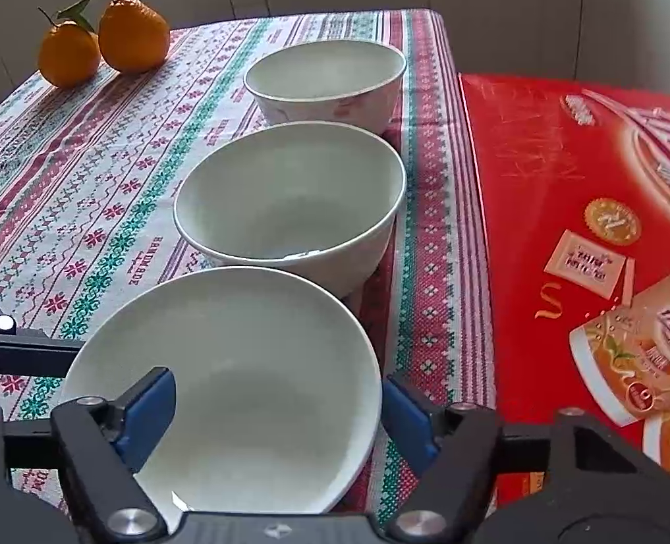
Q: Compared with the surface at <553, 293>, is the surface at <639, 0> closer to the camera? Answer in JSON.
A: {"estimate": false}
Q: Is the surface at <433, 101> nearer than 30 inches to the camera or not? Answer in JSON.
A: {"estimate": true}
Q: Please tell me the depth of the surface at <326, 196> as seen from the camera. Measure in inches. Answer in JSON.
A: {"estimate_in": 10}
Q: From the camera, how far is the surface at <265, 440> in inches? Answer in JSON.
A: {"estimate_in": 6}
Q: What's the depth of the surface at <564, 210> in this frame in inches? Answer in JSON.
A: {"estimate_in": 11}
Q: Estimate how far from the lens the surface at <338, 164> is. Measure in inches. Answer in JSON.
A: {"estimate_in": 10}
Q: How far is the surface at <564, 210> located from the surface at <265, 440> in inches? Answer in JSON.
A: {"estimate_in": 9}
